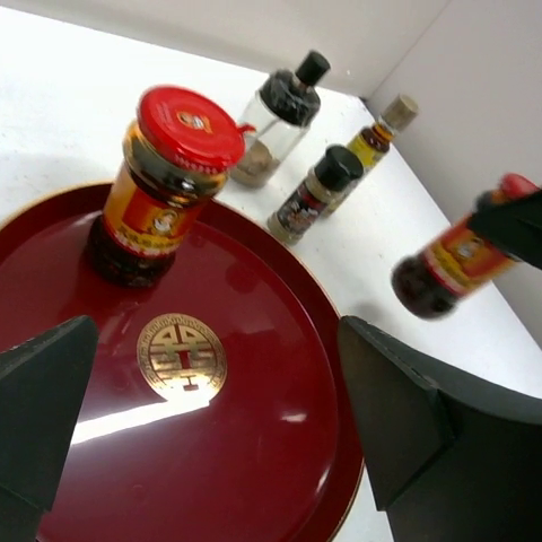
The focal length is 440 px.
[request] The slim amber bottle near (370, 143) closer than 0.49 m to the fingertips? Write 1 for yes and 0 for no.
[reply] 1
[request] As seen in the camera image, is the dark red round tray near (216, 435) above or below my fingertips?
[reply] Below
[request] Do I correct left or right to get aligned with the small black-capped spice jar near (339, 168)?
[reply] Right
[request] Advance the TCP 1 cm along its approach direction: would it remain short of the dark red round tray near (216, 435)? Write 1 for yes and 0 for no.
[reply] 1
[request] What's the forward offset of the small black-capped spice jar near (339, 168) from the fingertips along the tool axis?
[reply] Around 0.236 m
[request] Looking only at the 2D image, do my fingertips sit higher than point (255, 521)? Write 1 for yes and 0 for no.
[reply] 1
